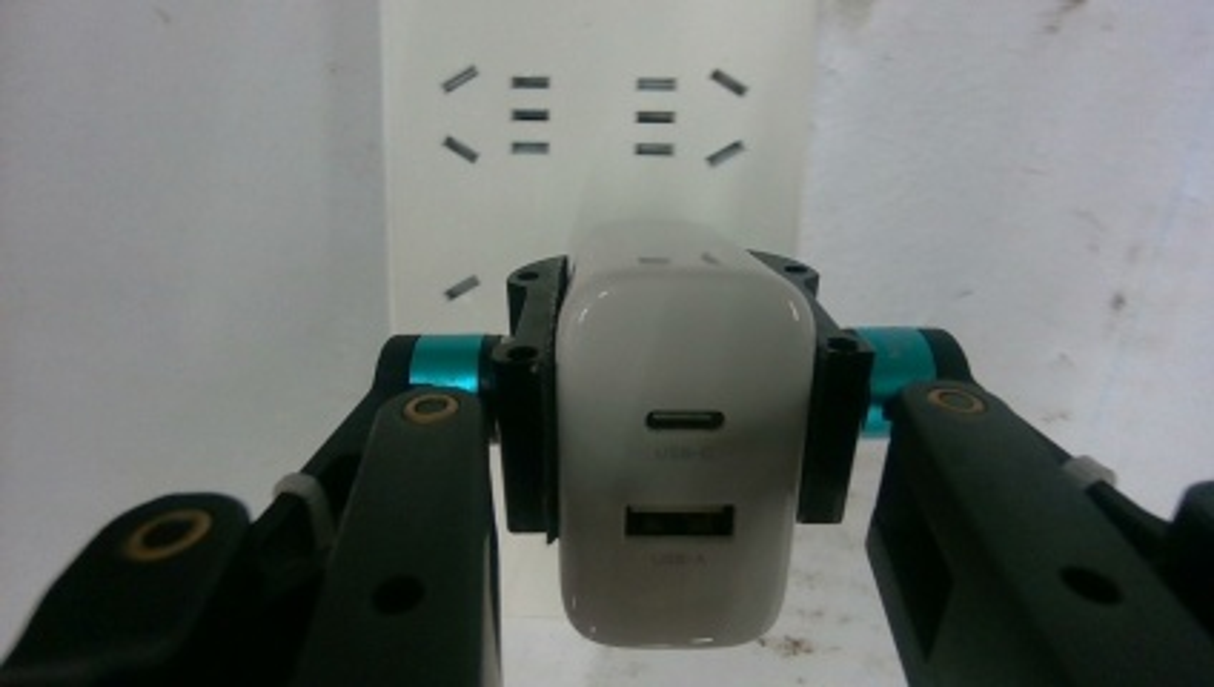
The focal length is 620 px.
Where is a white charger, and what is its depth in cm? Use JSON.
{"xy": [685, 327], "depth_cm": 8.2}
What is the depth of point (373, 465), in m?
0.067
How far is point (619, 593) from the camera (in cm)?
9.2
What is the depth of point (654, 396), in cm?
8.4
